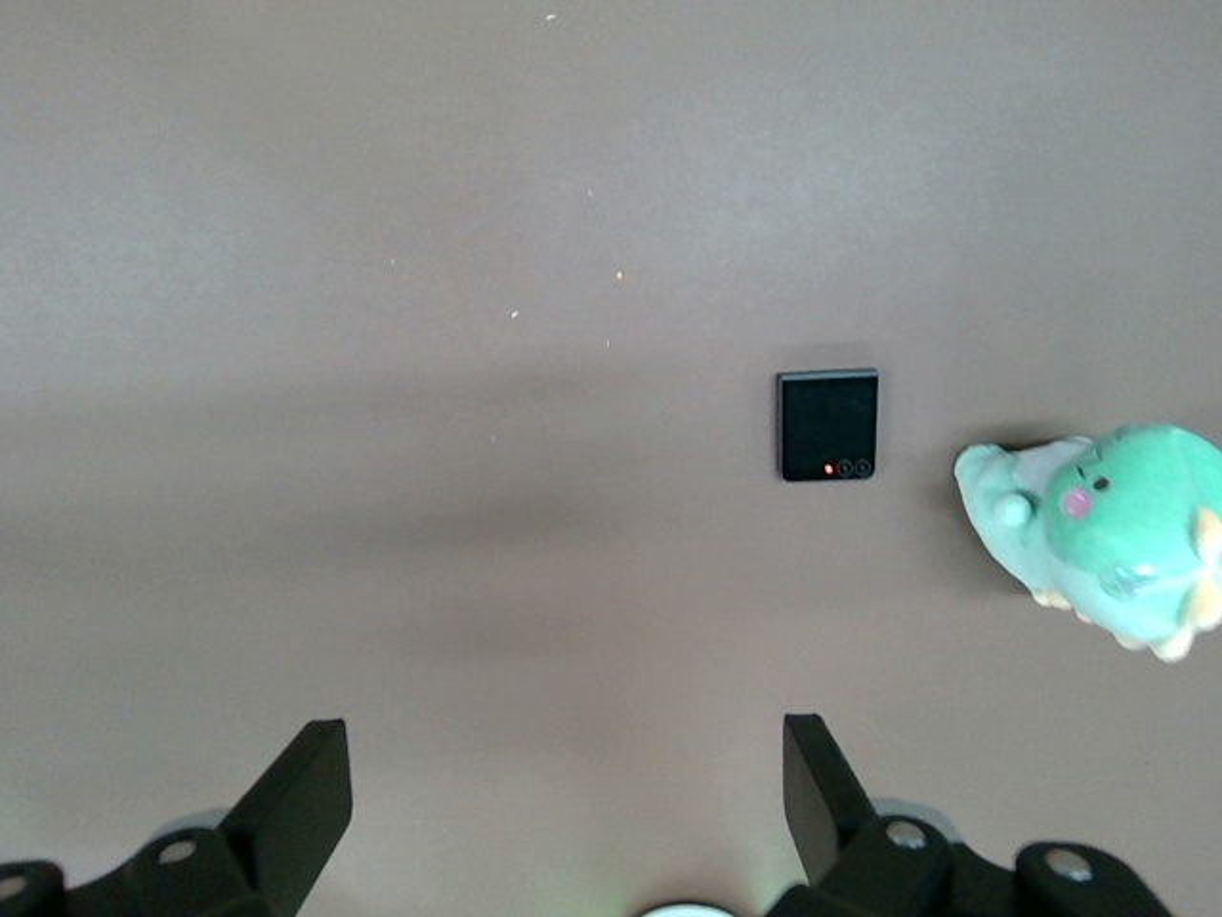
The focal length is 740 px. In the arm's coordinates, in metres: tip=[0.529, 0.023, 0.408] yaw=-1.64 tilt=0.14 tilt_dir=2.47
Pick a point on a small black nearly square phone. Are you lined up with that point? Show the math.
Small black nearly square phone: pixel (829, 405)
Going straight down, the gripper lands at: (639, 413)
Error right in the image ≈ 0.142 m
Error up in the image ≈ 0.008 m
Image right, in the arm's axes = (cos(yaw), sin(yaw)) = (cos(-1.64), sin(-1.64)) = (-0.069, -0.998)
Image up, in the arm's axes = (-sin(yaw), cos(yaw)) = (0.998, -0.069)
Move = error right × image right + error up × image up = 0.142 × (-0.069, -0.998) + 0.008 × (0.998, -0.069) = (-0.002, -0.142) m
Goal = tip + move = (0.529, 0.023) + (-0.002, -0.142) = (0.527, -0.119) m
Distance to move = √((-0.002)² + (-0.142)²) = 0.142 m
Lined up (within 0.02 m)? 0.142 ≥ 0.02, so no
